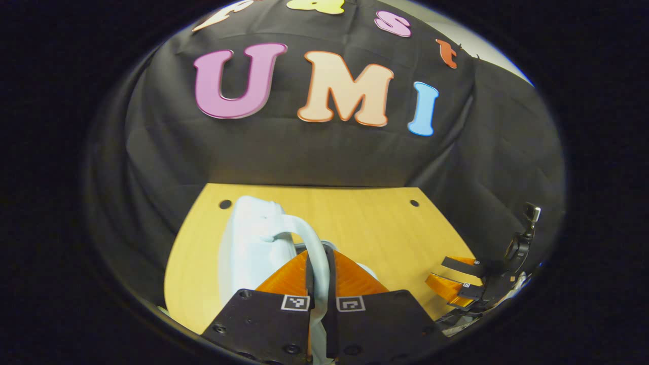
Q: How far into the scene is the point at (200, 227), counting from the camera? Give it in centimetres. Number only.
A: 40.7
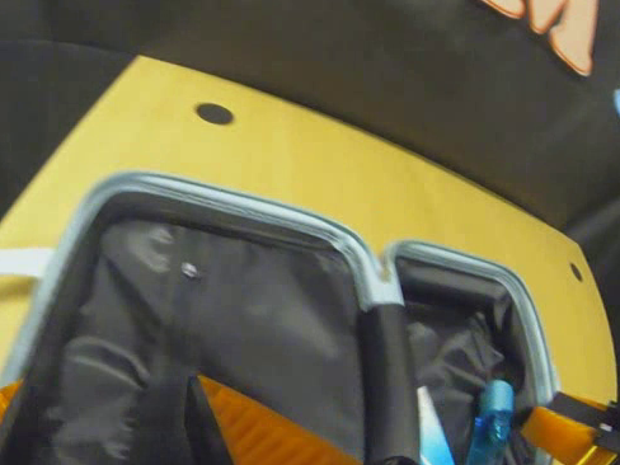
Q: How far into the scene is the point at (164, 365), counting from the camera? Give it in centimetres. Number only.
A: 21.0
